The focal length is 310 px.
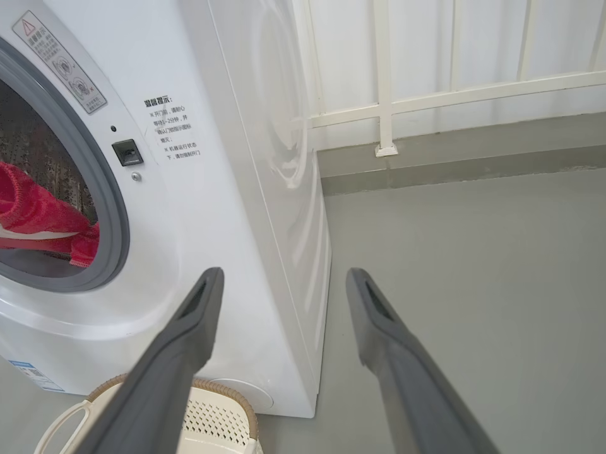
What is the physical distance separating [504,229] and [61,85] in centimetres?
89.6

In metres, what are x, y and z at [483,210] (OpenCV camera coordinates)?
(0.484, -0.042, 0.868)

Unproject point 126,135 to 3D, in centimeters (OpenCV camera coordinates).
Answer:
(-14.9, -7.8, 24.6)

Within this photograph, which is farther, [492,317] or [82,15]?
[492,317]

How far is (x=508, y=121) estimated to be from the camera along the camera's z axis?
110.6 centimetres

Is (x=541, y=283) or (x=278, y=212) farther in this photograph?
(x=541, y=283)

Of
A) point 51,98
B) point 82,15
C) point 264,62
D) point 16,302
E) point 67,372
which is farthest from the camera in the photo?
point 67,372

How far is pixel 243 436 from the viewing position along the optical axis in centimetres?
43.4

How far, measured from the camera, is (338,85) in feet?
3.289

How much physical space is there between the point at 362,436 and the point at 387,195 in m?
0.721

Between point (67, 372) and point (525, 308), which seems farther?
point (525, 308)

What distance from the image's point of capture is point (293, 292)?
1.247 feet

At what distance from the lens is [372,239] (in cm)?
84.8

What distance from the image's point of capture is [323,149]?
118.1 cm

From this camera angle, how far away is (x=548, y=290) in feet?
2.026

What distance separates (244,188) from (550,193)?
950 mm

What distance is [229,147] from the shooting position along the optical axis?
23.4cm

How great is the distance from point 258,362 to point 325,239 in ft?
1.208

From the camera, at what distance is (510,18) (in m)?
0.872

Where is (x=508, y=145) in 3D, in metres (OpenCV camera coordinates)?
(0.644, -0.255, 1.014)

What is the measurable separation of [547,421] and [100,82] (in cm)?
65.8

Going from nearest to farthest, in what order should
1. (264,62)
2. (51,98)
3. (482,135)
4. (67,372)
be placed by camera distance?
(51,98) → (264,62) → (67,372) → (482,135)

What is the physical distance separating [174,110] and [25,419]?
0.762 meters
